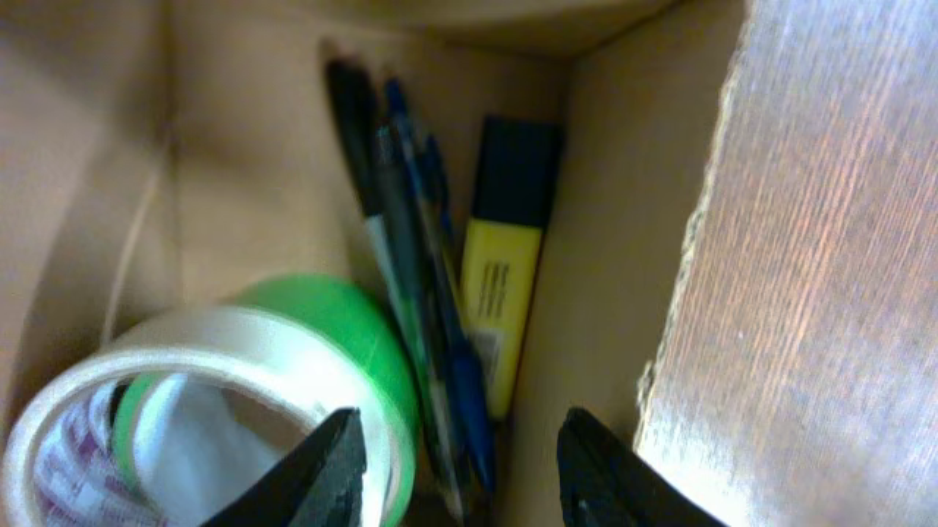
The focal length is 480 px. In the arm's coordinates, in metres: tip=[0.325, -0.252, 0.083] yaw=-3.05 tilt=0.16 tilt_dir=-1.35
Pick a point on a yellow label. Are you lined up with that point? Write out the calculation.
Yellow label: pixel (500, 255)
Spot straight below the gripper: (472, 293)
Gap right in the image ≈ 0.009 m
Gap up in the image ≈ 0.014 m
Image right, in the arm's axes = (cos(yaw), sin(yaw)) = (cos(-3.05), sin(-3.05)) = (-0.996, -0.091)
Image up, in the arm's axes = (-sin(yaw), cos(yaw)) = (0.091, -0.996)
Move = gap right · image right + gap up · image up = 0.009 · (-0.996, -0.091) + 0.014 · (0.091, -0.996) = (-0.008, -0.015) m
Goal = tip + move = (0.325, -0.252) + (-0.008, -0.015) = (0.317, -0.267) m
Length of the move = √((-0.008)² + (-0.015)²) = 0.017 m
Lined up (within 0.02 m)? 0.017 < 0.02, so yes
